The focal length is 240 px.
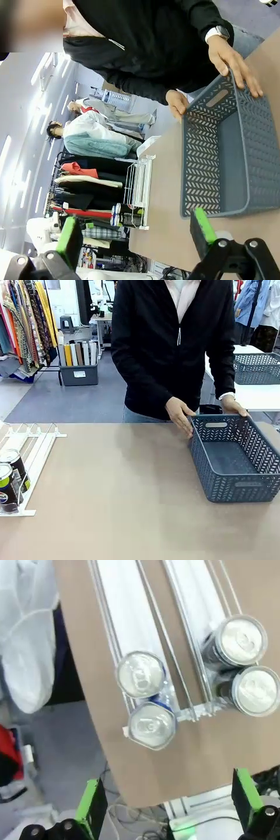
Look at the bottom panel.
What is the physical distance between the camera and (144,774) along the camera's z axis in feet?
1.31

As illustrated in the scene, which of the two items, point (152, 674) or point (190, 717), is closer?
point (152, 674)

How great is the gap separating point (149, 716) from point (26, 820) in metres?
1.68

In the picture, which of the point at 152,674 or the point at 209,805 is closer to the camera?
the point at 152,674

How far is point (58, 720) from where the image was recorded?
138.1cm

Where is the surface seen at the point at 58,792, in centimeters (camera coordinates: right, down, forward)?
(-54.5, 60.1, 141.5)

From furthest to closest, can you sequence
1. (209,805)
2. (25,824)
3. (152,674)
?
1. (25,824)
2. (209,805)
3. (152,674)

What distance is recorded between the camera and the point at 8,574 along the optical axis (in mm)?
575

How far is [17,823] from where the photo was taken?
1.49m

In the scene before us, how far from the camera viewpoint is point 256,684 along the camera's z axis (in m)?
0.23

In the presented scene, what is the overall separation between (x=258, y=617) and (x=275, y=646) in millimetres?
57

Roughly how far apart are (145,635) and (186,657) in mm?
76

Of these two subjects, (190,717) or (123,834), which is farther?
(123,834)

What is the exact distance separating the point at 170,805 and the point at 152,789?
0.535 ft

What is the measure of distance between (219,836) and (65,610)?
58.5 centimetres

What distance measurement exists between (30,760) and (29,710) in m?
0.59

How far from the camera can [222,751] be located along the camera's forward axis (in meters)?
0.38

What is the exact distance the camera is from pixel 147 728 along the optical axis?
0.25 meters

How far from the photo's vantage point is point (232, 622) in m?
0.23

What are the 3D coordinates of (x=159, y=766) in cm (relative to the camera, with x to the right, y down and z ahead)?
(3.3, 11.4, 39.4)

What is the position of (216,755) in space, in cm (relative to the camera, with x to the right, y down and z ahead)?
(12.9, 9.5, 37.9)

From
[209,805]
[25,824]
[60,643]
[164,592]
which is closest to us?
[164,592]

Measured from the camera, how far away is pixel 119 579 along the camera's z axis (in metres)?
0.37
